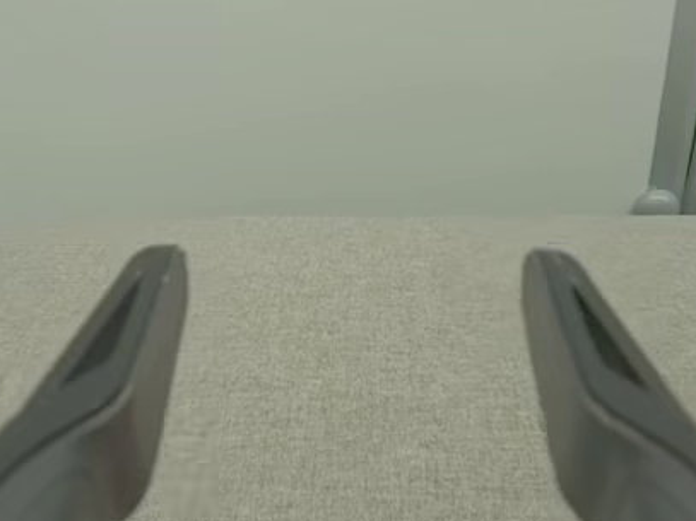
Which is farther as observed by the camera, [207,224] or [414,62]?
[414,62]

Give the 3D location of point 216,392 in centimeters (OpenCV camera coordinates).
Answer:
(-4.9, 4.9, 31.3)

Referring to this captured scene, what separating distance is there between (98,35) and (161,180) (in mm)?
141

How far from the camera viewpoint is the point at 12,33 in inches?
27.42

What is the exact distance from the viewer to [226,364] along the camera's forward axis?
32.8 cm

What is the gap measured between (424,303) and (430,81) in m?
0.374

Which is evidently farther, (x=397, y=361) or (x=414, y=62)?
(x=414, y=62)

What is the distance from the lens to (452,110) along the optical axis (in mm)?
704

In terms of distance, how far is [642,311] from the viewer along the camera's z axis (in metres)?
0.347

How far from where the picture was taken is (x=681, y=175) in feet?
2.371

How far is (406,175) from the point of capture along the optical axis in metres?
0.738

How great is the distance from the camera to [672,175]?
723mm

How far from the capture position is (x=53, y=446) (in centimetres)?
7.3

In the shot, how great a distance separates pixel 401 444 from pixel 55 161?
0.574 m

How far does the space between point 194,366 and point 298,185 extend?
1.436 ft

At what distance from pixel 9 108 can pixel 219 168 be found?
0.641 ft

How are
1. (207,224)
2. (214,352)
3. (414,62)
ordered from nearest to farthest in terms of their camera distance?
(214,352), (207,224), (414,62)

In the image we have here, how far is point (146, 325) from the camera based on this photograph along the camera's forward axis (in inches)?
3.48

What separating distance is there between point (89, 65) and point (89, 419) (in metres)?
0.686

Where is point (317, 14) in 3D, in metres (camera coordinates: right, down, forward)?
(-0.025, -0.201, 0.670)

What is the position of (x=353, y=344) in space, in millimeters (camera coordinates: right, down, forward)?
(2, 33, 335)

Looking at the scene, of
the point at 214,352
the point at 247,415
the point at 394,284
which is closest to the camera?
the point at 247,415
